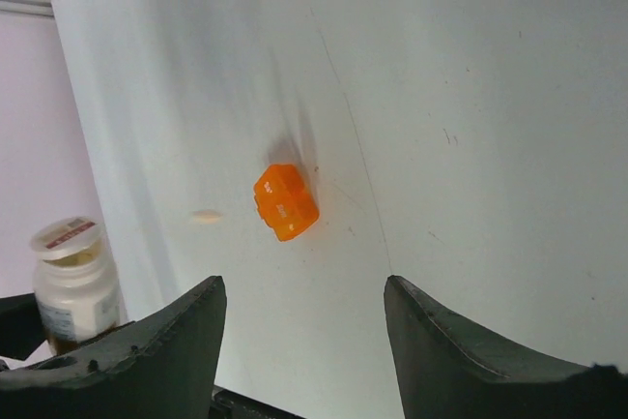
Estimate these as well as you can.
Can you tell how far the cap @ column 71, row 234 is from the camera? About 25.1 cm
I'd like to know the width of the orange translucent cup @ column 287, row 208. About 4.6 cm
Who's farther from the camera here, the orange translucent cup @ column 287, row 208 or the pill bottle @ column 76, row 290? The orange translucent cup
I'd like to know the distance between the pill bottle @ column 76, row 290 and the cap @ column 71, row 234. About 3.5 cm
